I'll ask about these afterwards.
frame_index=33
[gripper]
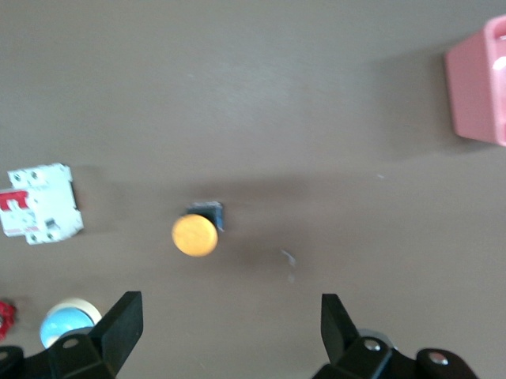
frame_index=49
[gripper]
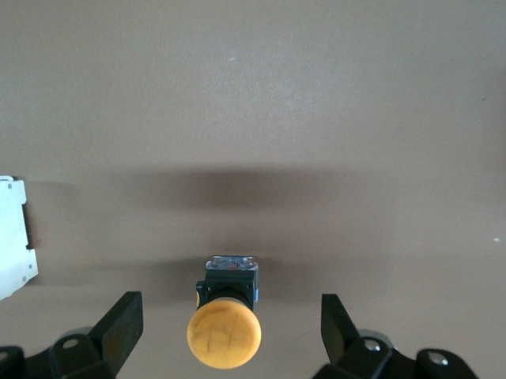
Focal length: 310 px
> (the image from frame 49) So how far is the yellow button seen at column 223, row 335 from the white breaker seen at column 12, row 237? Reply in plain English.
It comes to 16.5 centimetres.
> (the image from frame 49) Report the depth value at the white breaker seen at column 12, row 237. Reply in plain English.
I'd estimate 20.9 centimetres.
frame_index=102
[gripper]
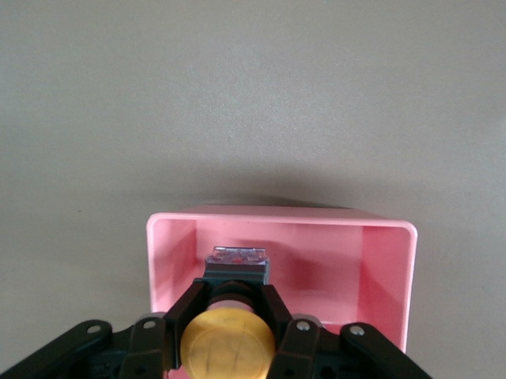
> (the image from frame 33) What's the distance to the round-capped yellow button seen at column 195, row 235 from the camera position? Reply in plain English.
The depth is 28.1 centimetres.
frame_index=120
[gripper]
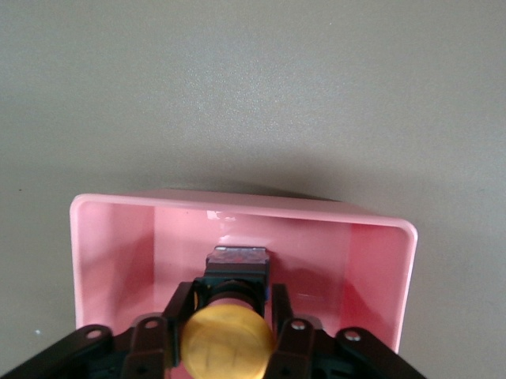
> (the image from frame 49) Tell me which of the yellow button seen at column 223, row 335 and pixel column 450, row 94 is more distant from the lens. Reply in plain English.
Pixel column 450, row 94.
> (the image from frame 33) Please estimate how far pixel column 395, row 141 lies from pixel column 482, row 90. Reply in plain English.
Around 9.0 centimetres, point to point.
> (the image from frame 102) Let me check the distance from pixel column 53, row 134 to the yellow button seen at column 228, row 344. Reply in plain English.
Looks like 21.7 centimetres.
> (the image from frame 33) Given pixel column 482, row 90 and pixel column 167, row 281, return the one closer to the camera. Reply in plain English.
Looks like pixel column 482, row 90.
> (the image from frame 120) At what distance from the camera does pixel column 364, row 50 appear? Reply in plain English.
I'd estimate 17.9 centimetres.
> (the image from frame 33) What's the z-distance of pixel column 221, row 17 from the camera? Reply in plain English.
It's about 31.9 centimetres away.
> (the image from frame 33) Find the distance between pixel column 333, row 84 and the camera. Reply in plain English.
Looks like 33.1 centimetres.
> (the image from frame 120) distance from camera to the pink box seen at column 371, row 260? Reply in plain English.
Maybe 16.6 centimetres.
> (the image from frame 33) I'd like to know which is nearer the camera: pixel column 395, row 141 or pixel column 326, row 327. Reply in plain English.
The closer one is pixel column 326, row 327.
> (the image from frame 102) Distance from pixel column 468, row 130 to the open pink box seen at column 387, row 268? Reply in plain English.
Straight line: 11.9 centimetres.
